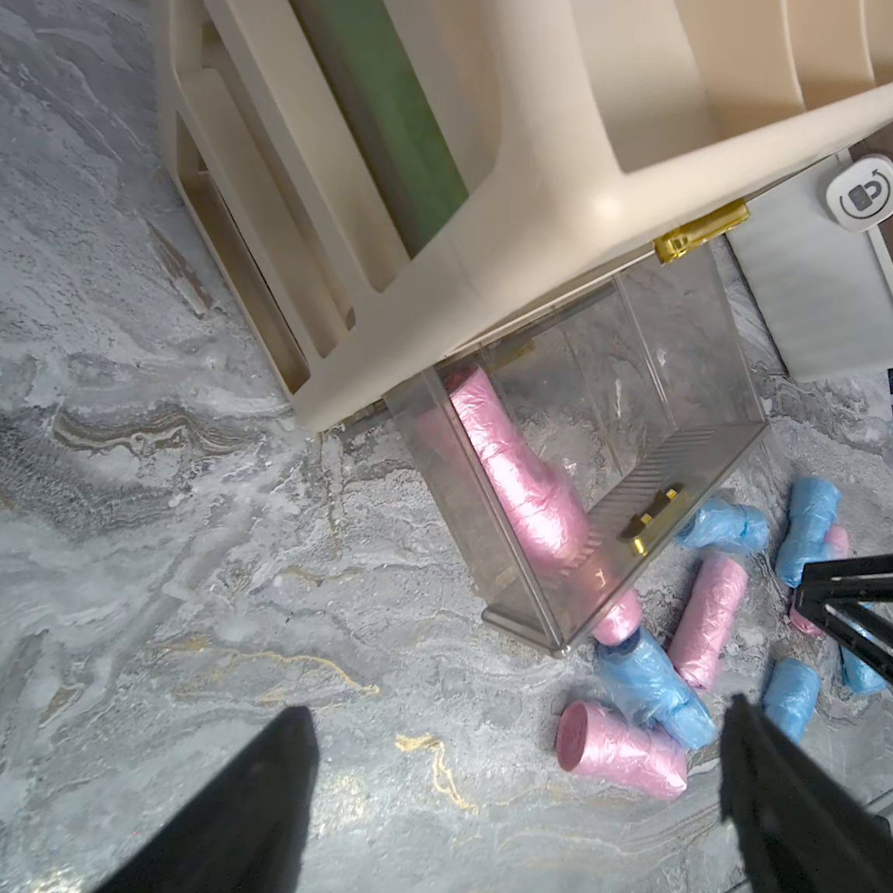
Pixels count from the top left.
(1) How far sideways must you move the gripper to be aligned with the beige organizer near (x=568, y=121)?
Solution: That's 0.007 metres to the right.
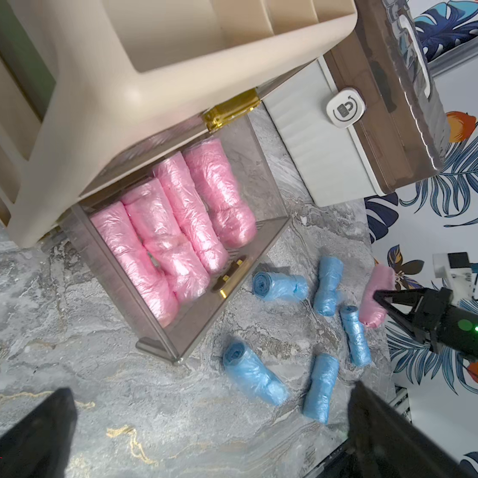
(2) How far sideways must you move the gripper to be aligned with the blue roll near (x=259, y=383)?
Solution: That's 0.060 metres to the right.
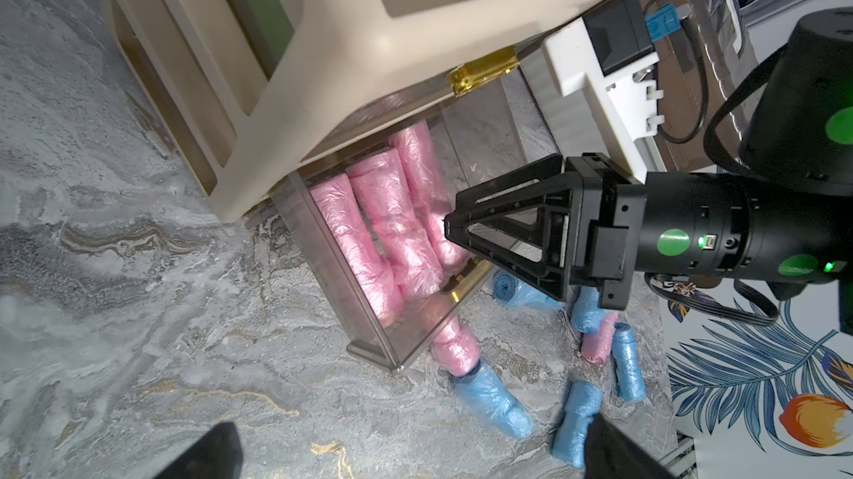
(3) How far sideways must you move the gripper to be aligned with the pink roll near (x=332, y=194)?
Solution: That's 0.058 metres to the left.
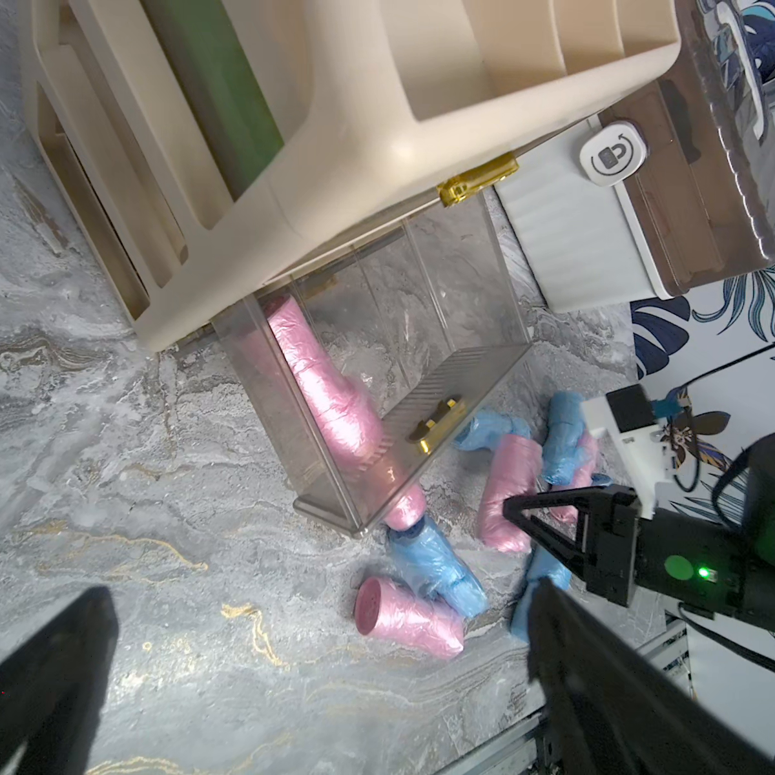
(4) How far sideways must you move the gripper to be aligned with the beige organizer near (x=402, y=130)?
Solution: That's 0.015 metres to the right.
